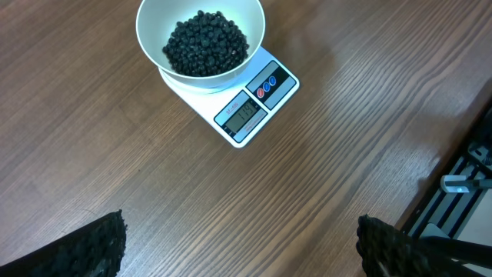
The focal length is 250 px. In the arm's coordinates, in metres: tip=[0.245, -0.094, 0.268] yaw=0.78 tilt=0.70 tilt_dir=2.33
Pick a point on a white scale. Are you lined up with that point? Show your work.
White scale: pixel (236, 108)
Where the gripper would land if lowered straight down: (242, 207)
Gap right in the picture ≈ -0.011 m
Gap up in the picture ≈ 0.145 m
Picture right, in the arm's axes = (cos(yaw), sin(yaw)) = (cos(0.78), sin(0.78)) = (0.711, 0.703)
Picture up, in the arm's axes = (-sin(yaw), cos(yaw)) = (-0.703, 0.711)
Move = gap right * picture right + gap up * picture up = -0.011 * (0.711, 0.703) + 0.145 * (-0.703, 0.711) = (-0.110, 0.095) m
Target = tip + move = (0.245, -0.094) + (-0.110, 0.095) = (0.135, 0.001) m
Length of the move = sqrt((-0.110)^2 + 0.095^2) = 0.145 m
Lined up (within 0.02 m)? 0.145 >= 0.02, so no
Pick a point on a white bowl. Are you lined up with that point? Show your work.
White bowl: pixel (161, 12)
Where the gripper would land if lowered straight down: (242, 207)
Gap right in the picture ≈ -0.119 m
Gap up in the picture ≈ 0.267 m
Picture right, in the arm's axes = (cos(yaw), sin(yaw)) = (cos(0.78), sin(0.78)) = (0.711, 0.703)
Picture up, in the arm's axes = (-sin(yaw), cos(yaw)) = (-0.703, 0.711)
Move = gap right * picture right + gap up * picture up = -0.119 * (0.711, 0.703) + 0.267 * (-0.703, 0.711) = (-0.272, 0.106) m
Target = tip + move = (0.245, -0.094) + (-0.272, 0.106) = (-0.027, 0.012) m
Length of the move = sqrt((-0.272)^2 + 0.106^2) = 0.292 m
Lined up (within 0.02 m)? 0.292 >= 0.02, so no
